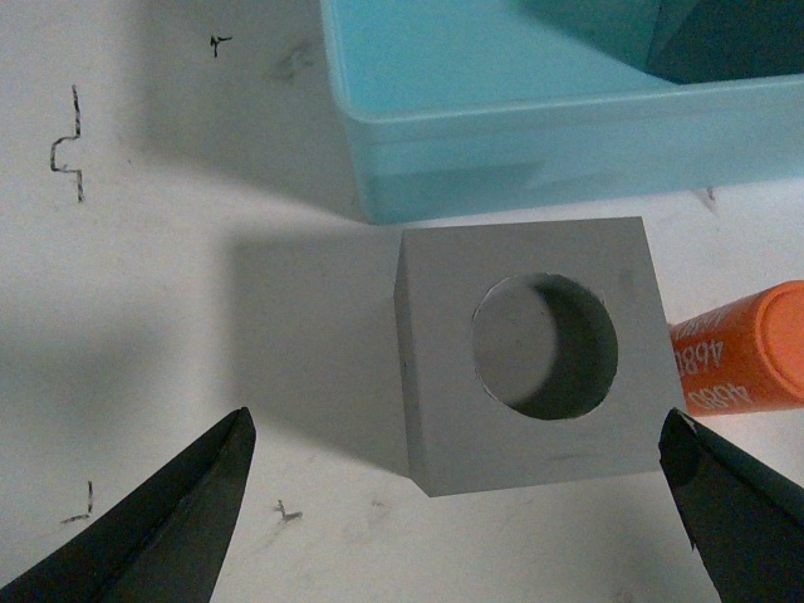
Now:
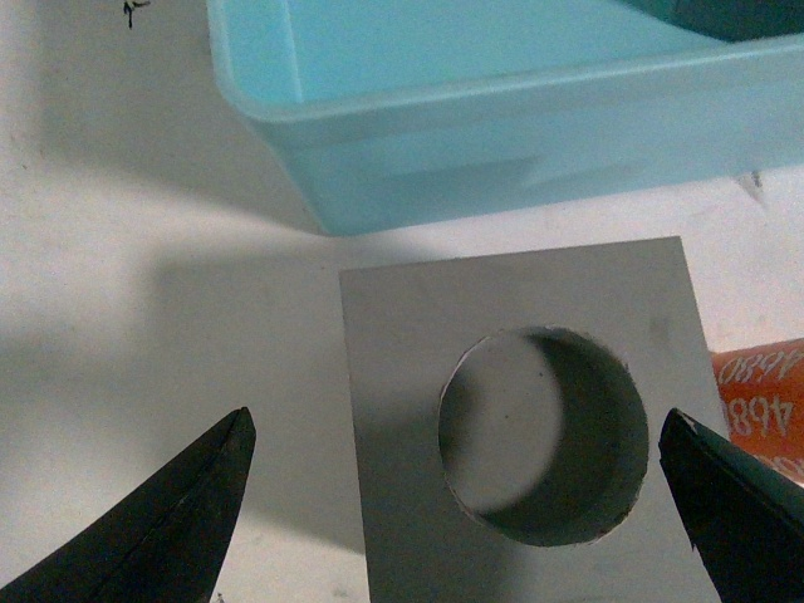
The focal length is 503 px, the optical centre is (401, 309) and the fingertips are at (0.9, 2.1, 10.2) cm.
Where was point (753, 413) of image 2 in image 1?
[698, 355]
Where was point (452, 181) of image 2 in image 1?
[476, 180]
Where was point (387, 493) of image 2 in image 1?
[438, 385]
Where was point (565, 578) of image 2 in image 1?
[559, 442]
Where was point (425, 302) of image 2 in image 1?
[463, 252]
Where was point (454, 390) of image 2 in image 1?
[481, 317]
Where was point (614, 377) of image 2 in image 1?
[594, 312]
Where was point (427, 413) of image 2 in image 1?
[465, 329]
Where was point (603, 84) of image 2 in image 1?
[591, 109]
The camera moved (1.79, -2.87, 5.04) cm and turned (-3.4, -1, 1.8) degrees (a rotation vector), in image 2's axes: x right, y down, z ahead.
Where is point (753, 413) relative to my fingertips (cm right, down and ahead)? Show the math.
Same point in image 1: (698, 355)
Lens distortion: small
With the camera's turn undone = (698, 355) rotated by (3.4, 1, -1.8) degrees = (710, 316)
Disparity in y = 316 - 413 = -97 px
Pixels from centre = 316 - 309 = 7 px
Depth = (focal length * move down - pixels from centre * move ahead) / disparity = (503 * (-2.87) - 7 * 5.04) / (-97) = (-1443.61 - 35.28) / (-97) = -1478.89 / (-97) = 15.2 cm
Right of the camera = (x - centre x) * depth / focal length = (753 - 401) * 15.2 / 503 = 10.6 cm
Down from the camera = (y - centre y) * depth / focal length = (413 - 309) * 15.2 / 503 = 3.1 cm
Offset = (right, down, depth) - fingertips = (10.6, 3.1, 15.2) - (0.9, 2.1, 10.2) = (9.7, 1.0, 5.0) cm
Between the fingers? no
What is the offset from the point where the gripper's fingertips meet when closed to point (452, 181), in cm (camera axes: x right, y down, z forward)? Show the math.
Same point in image 1: (476, 180)
Lens distortion: small
With the camera's turn undone = (476, 180) rotated by (3.4, 1, -1.8) degrees = (482, 145)
Disparity in y = 145 - 181 = -36 px
Pixels from centre = 145 - 309 = -164 px
Depth = (focal length * move down - pixels from centre * move ahead) / disparity = (503 * (-2.87) - (-164) * 5.04) / (-36) = (-1443.61 - (-826.56)) / (-36) = -617.05 / (-36) = 17.1 cm
Right of the camera = (x - centre x) * depth / focal length = (452 - 401) * 17.1 / 503 = 1.7 cm
Down from the camera = (y - centre y) * depth / focal length = (181 - 309) * 17.1 / 503 = -4.4 cm
Offset = (right, down, depth) - fingertips = (1.7, -4.4, 17.1) - (0.9, 2.1, 10.2) = (0.8, -6.5, 6.9) cm
Between the fingers? no
